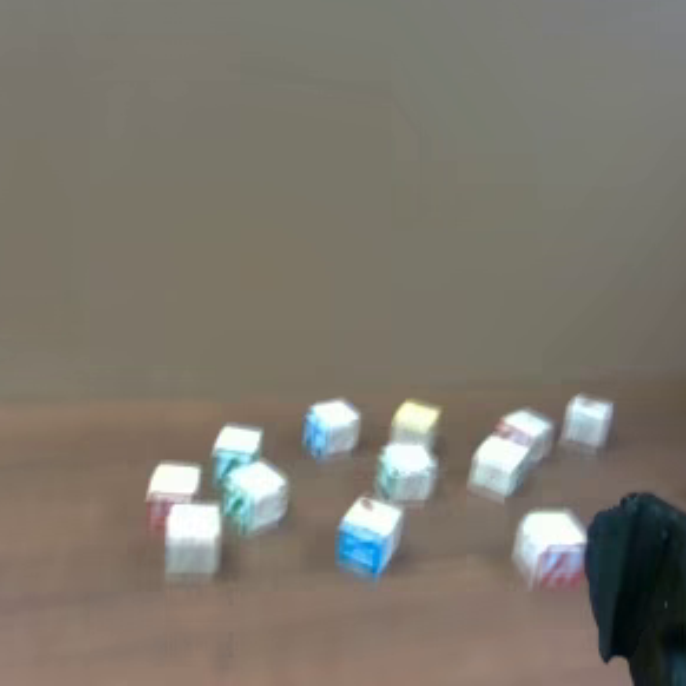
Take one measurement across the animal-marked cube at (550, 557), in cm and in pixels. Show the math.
Actual size ≈ 4.6 cm
Edge pixels: (550, 510), (550, 585)
Size in the image = 585 − 510 = 75 px
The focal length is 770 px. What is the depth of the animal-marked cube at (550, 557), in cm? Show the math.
Depth = focal length × actual size ÷ size in the image = 770 × 4.6 ÷ 75 = 47.2 cm
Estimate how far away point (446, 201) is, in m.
0.663
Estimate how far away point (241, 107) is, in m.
0.599
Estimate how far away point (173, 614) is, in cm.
43.2
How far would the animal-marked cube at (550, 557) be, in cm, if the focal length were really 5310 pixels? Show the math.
Depth = focal length × actual size ÷ size in the image = 5310 × 4.6 ÷ 75 = 325.7 cm
